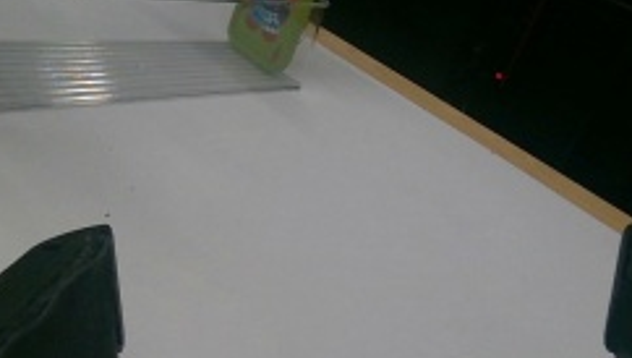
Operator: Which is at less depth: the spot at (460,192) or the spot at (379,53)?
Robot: The spot at (460,192)
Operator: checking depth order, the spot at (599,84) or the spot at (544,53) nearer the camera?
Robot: The spot at (599,84)
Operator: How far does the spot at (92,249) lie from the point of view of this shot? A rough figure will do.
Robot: 0.08 m
